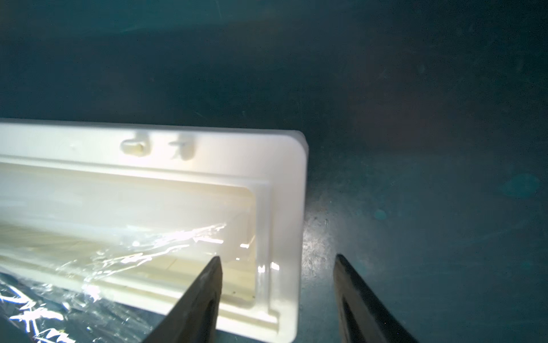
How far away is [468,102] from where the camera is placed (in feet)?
0.41

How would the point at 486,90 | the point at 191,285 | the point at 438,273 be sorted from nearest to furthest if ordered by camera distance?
the point at 191,285, the point at 486,90, the point at 438,273

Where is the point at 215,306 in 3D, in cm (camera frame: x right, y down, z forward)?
(-2.6, 5.9, 8.6)

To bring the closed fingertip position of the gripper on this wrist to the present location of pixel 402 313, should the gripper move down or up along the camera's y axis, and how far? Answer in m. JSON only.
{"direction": "down", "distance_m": 0.062}

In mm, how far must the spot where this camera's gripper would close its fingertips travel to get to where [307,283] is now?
91

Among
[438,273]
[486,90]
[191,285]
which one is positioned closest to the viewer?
[191,285]

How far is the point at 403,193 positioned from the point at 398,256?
48 mm

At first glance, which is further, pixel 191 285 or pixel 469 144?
pixel 469 144

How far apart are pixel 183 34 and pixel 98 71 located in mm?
89

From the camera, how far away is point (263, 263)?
0.09m

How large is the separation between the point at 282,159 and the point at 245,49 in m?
0.11

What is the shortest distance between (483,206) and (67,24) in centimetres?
35.7

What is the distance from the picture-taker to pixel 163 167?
0.272 ft

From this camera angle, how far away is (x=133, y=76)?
0.539 feet

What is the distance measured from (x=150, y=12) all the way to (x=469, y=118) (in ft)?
0.80

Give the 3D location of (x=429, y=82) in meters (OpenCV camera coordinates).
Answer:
(0.103, -0.051, 0.125)

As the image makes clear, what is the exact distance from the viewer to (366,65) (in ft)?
0.43

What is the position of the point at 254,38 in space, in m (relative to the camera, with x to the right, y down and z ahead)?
(-0.014, -0.087, 0.141)

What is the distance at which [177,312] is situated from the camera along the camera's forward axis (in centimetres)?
6.4

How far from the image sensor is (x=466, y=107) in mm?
124

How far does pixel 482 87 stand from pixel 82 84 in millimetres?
313

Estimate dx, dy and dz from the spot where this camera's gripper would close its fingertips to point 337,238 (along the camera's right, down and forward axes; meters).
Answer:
(0.052, 0.005, 0.061)

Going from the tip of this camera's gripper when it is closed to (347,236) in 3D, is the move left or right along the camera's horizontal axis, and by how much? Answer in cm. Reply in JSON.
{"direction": "right", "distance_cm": 5.9}

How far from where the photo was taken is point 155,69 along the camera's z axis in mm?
159

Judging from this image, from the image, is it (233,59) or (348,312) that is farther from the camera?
(233,59)

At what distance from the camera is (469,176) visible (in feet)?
0.43
